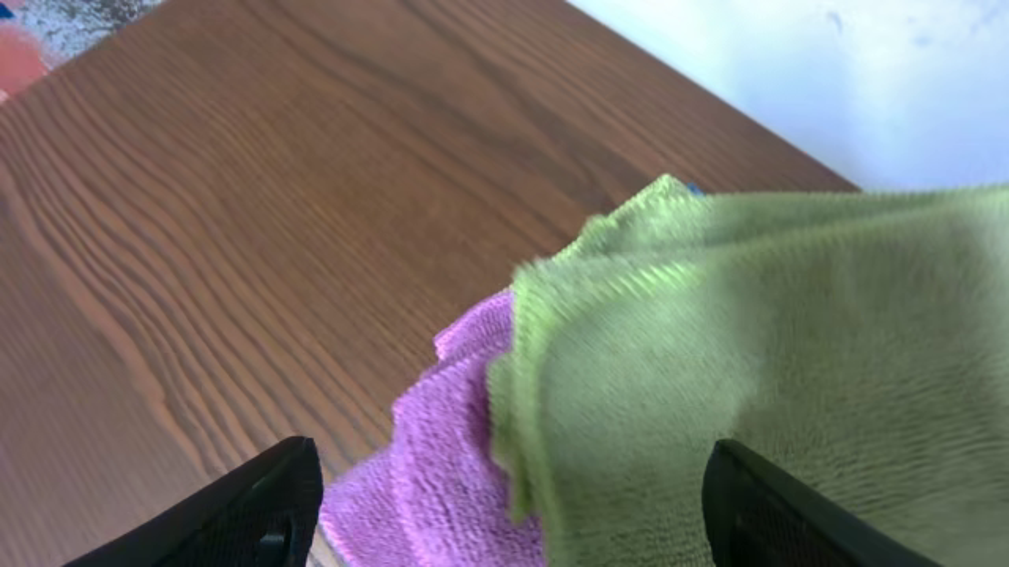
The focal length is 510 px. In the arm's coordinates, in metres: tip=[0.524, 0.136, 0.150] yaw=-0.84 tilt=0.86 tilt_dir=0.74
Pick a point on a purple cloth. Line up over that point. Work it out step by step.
Purple cloth: pixel (415, 509)
Spot straight below the gripper: (506, 477)
Offset right in the picture: about -0.026 m
Offset up in the picture: about -0.009 m
Picture right, in the arm's axes = (cos(yaw), sin(yaw)) = (cos(-0.84), sin(-0.84)) = (0.667, -0.745)
Picture up, in the arm's axes = (-sin(yaw), cos(yaw)) = (0.745, 0.667)
Move = offset right * picture right + offset up * picture up = -0.026 * (0.667, -0.745) + (-0.009) * (0.745, 0.667) = (-0.024, 0.013) m
Target = tip + move = (0.524, 0.136) + (-0.024, 0.013) = (0.500, 0.149) m
Distance to move = sqrt((-0.024)^2 + 0.013^2) = 0.027 m
Already lined up (within 0.02 m)? 0.027 >= 0.02, so no
